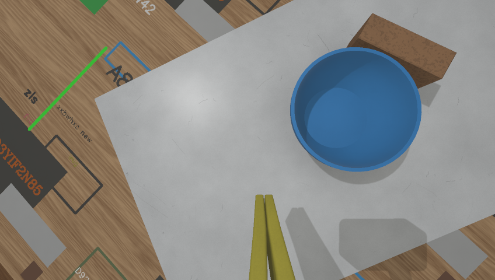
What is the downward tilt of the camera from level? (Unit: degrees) 84
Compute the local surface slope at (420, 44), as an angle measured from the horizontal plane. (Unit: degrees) 0
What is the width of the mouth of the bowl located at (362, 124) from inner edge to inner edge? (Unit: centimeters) 8.8
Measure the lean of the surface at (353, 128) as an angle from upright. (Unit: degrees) 90
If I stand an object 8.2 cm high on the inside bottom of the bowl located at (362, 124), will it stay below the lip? No.
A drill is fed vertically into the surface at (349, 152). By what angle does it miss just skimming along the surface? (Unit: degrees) 34
